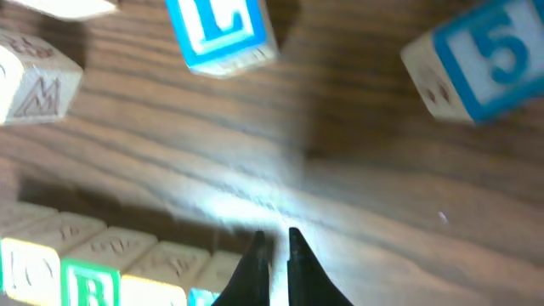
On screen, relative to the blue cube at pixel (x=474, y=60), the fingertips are lower.
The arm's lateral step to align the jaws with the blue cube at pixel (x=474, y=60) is 6.0 cm to the right.
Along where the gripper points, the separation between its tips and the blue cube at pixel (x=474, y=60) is 1.3 cm.
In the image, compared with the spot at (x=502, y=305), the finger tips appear higher.
